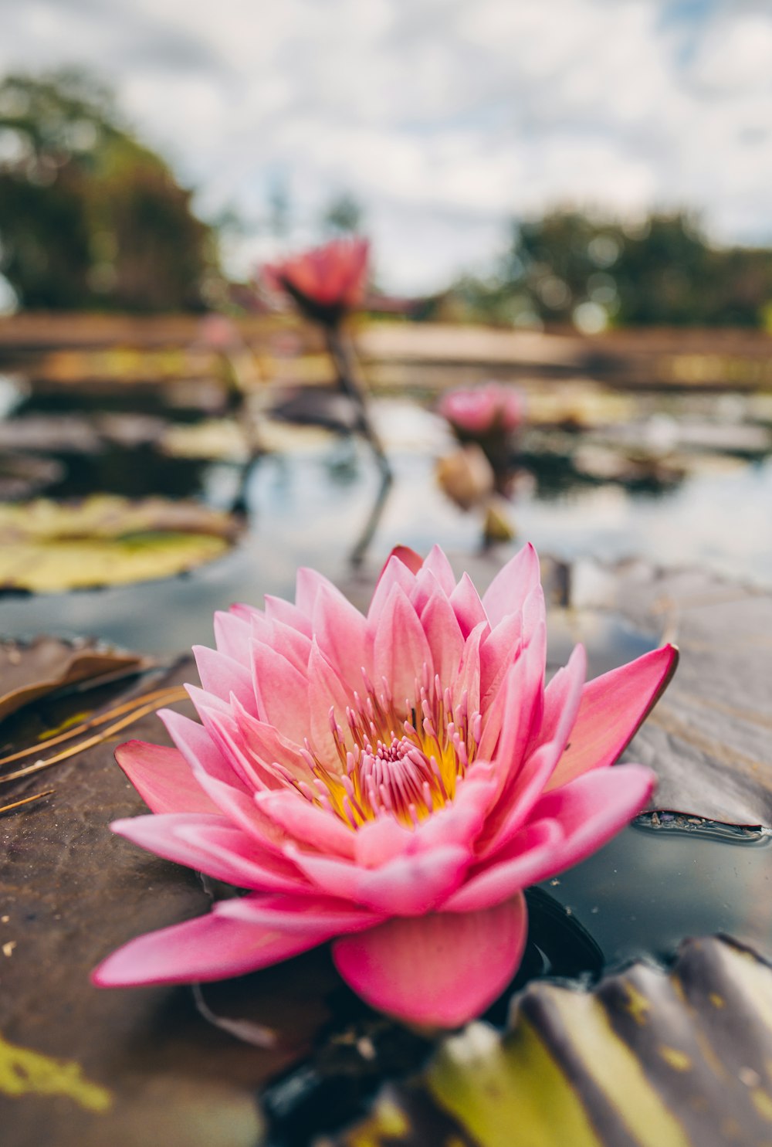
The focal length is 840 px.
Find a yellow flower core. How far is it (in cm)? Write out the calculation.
Position in the image: (394, 755)
Edge pixels: (312, 801), (475, 711)
Apparent size = sqrt((475 - 312)^2 + (801 - 711)^2) = 186 px
Physical size: about 4.0 cm
Distance = focal length * physical size / apparent size = 840 * 4.0 / 186 = 18.1 cm
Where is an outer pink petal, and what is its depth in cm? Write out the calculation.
Position in the image: (202, 952)
Edge pixels: (92, 973), (328, 934)
Apparent size = sqrt((328 - 92)^2 + (973 - 934)^2) = 239 px
Physical size: about 4.2 cm
Distance = focal length * physical size / apparent size = 840 * 4.2 / 239 = 14.8 cm
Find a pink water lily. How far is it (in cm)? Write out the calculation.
Position in the image: (384, 785)
Edge pixels: (94, 973), (668, 647)
Apparent size = sqrt((668 - 94)^2 + (973 - 647)^2) = 660 px
Physical size: about 13.2 cm
Distance = focal length * physical size / apparent size = 840 * 13.2 / 660 = 16.8 cm
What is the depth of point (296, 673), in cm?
19.4
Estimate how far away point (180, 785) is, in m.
0.183
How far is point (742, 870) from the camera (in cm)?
18.9
